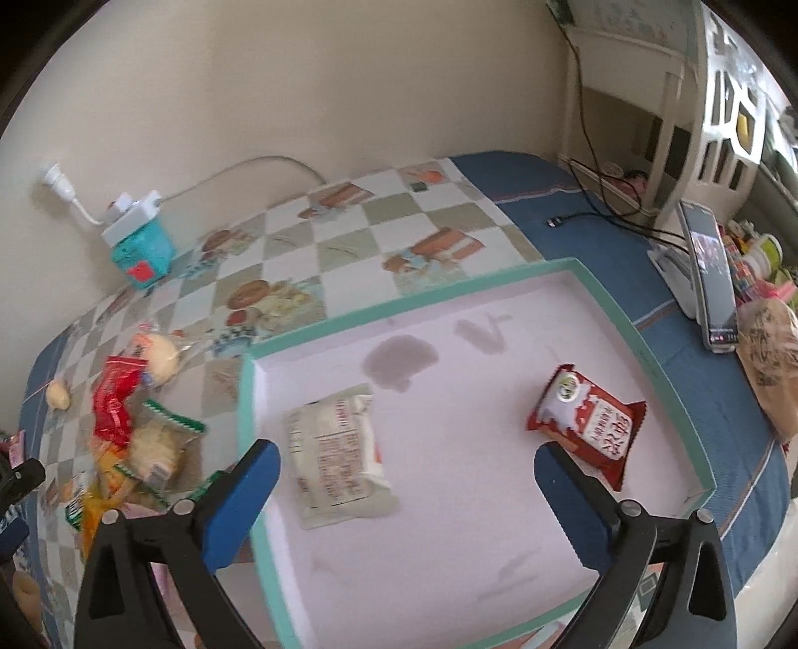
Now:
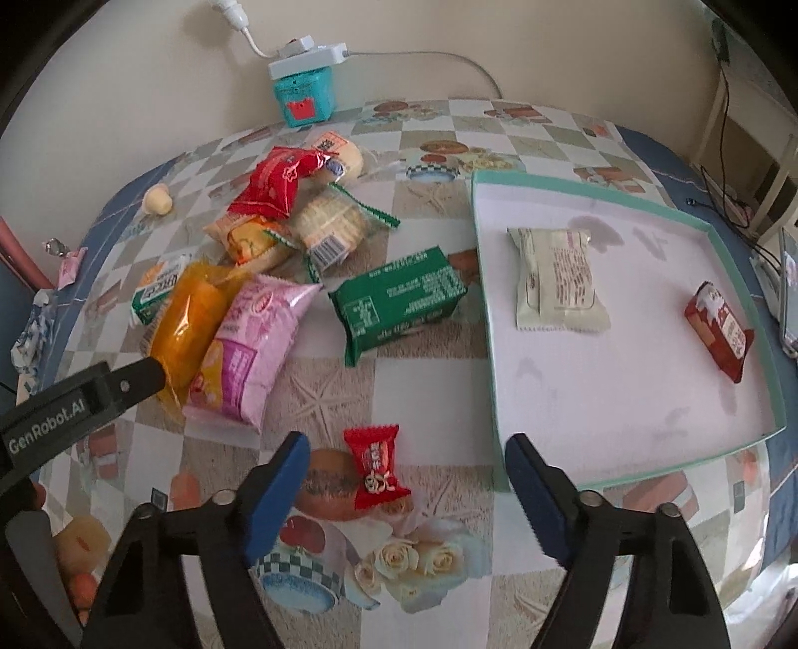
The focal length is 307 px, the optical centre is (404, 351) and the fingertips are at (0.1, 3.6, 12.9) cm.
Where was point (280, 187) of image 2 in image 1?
[112, 419]
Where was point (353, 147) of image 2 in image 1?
[161, 341]
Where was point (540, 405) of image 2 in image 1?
[335, 600]
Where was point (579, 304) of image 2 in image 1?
[356, 495]
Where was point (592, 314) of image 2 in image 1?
[374, 500]
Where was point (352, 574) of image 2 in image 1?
out of view
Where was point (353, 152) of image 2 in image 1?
[160, 350]
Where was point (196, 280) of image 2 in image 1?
[92, 513]
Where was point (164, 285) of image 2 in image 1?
[79, 505]
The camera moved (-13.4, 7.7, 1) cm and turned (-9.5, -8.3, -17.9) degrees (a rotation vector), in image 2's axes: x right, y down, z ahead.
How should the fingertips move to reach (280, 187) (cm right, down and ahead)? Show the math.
Match in image 1: (112, 419)
Lens distortion: too large to triangulate
Depth ~ 19.6 cm
Right of the camera ~ -9.4 cm
Down from the camera ~ -12.5 cm
Offset = (right, down, depth) - fingertips = (-9.4, -12.5, 19.6) - (0.1, 3.6, 12.9) = (-9.5, -16.1, 6.7) cm
Would the fingertips close on that exact spot? no
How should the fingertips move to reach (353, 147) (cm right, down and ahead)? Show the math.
Match in image 1: (161, 341)
Lens distortion: too large to triangulate
Depth ~ 23.7 cm
Right of the camera ~ -4.7 cm
Down from the camera ~ -19.1 cm
Offset = (right, down, depth) - fingertips = (-4.7, -19.1, 23.7) - (0.1, 3.6, 12.9) = (-4.8, -22.7, 10.8) cm
Would the fingertips close on that exact spot? no
